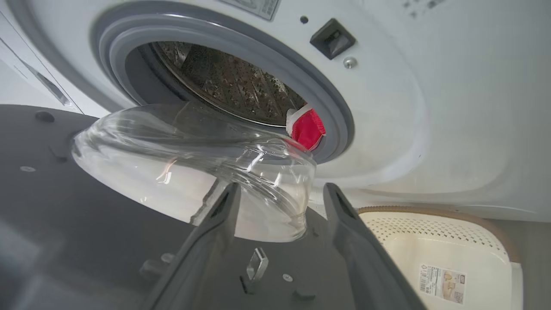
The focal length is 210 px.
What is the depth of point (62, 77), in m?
0.291
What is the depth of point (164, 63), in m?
0.345
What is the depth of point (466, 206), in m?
0.319
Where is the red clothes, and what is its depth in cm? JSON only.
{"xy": [308, 129], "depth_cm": 36.3}
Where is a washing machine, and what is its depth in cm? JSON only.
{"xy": [408, 107], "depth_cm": 18.3}
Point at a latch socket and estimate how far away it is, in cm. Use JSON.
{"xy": [332, 38], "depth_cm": 14.4}
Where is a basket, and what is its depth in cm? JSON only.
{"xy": [430, 241], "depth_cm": 44.5}
